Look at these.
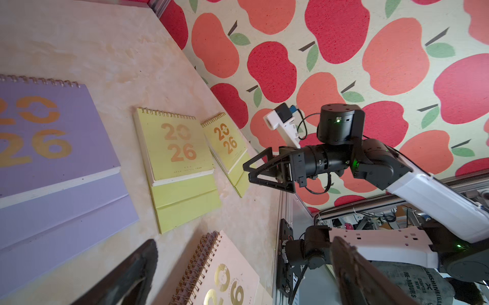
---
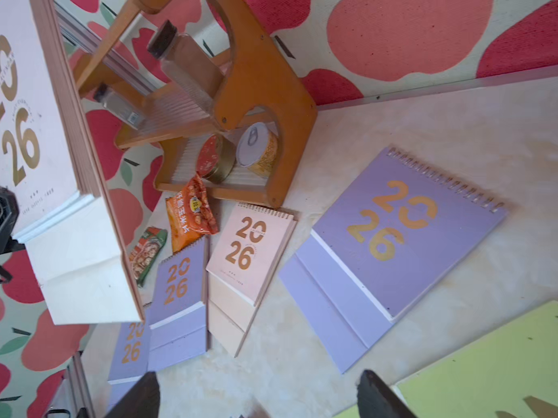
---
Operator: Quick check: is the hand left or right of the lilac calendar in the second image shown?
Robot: Left.
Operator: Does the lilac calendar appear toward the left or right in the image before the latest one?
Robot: Left.
